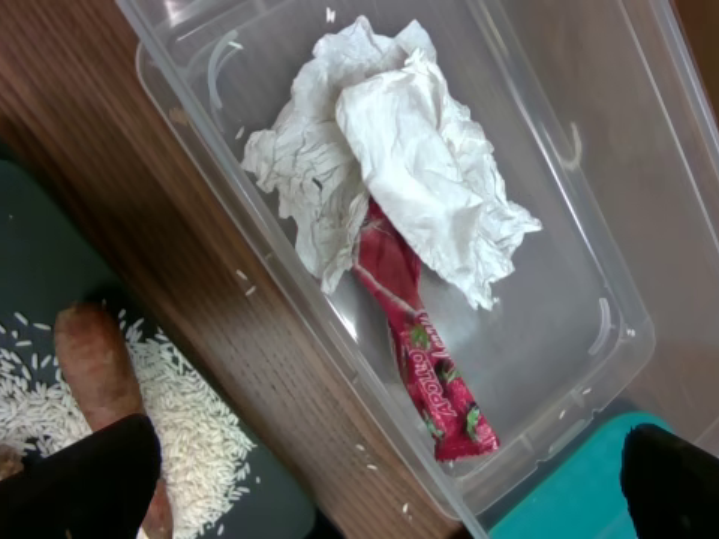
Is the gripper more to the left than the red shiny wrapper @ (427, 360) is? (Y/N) Y
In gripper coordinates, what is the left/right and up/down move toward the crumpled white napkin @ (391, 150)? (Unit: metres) It's 0.001 metres left and 0.023 metres up.
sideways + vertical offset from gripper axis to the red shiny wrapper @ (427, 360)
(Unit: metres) Move the gripper 0.015 metres right and 0.060 metres down.
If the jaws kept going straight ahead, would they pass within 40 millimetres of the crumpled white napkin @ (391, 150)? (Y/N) Y
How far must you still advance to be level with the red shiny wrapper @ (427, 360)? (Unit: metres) 0.109 metres forward.
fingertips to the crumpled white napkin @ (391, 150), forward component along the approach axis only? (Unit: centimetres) About 15.6 centimetres, forward only.
